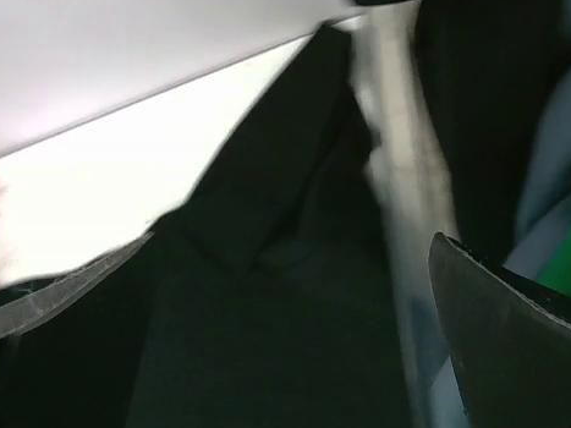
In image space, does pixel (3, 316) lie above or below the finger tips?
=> below
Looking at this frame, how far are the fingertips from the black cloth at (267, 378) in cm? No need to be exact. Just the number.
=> 20
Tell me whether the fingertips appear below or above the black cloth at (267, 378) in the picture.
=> above
